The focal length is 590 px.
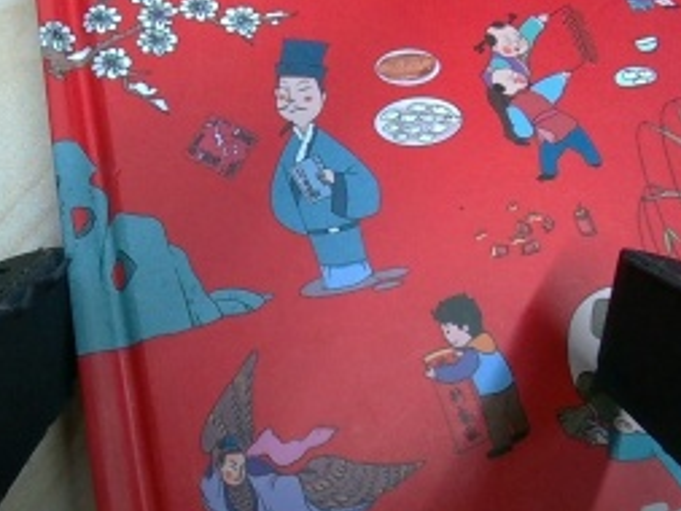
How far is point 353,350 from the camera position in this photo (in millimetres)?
87

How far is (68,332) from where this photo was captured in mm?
78

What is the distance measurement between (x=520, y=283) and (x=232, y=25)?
0.066 meters

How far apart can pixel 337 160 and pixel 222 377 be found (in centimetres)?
3.9

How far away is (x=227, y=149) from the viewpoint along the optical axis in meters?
0.093

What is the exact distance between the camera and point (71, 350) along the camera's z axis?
79 millimetres

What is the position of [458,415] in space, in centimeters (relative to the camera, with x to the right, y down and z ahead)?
(1.7, 2.3, 8.6)

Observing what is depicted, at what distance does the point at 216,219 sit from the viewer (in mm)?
89

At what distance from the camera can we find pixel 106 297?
81 millimetres

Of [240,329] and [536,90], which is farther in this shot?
[536,90]

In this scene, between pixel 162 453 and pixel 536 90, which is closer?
pixel 162 453

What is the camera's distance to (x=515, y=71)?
4.23 inches

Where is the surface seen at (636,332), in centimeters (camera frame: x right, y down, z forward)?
(4.0, 1.0, 8.5)

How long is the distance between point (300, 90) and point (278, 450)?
0.058 metres

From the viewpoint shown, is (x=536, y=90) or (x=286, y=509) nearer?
(x=286, y=509)

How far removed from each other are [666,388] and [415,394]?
0.106ft

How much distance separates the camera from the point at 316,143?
0.314 ft

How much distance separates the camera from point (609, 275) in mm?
100

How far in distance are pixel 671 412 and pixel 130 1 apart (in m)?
0.105

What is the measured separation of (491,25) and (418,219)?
0.142 ft

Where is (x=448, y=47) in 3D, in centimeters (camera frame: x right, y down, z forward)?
(1.9, -3.8, 10.7)
